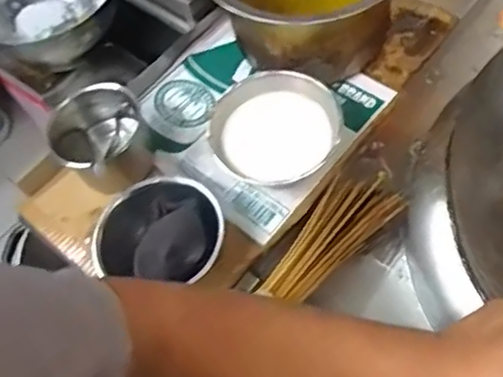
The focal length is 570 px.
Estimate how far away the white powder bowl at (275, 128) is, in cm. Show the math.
Endpoints: (208, 128), (341, 128)
Real size ≈ 17.5 cm
Size in the image = 341 - 208 = 133 px
Distance from the camera = focal length × real size / size in the image = 570 × 17.5 / 133 = 75.0 cm
